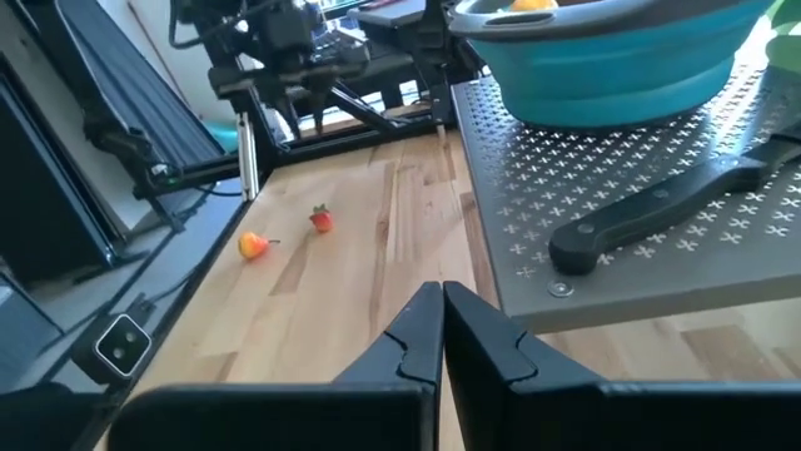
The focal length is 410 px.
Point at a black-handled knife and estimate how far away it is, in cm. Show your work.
Position in the image: (655, 208)
Endpoints: (669, 178), (688, 218)
Apparent size = sqrt((688 - 669)^2 + (218 - 178)^2) = 44 px
Physical size ≈ 1.9 cm
Distance = focal length * physical size / apparent size = 410 * 1.9 / 44 = 17.7 cm
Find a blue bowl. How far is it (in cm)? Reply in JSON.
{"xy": [618, 74], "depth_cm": 20.6}
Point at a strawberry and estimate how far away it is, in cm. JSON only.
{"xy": [321, 218], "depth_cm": 50.2}
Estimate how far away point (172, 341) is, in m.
0.394
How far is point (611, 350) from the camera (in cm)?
27.7
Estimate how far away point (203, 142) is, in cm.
318.9
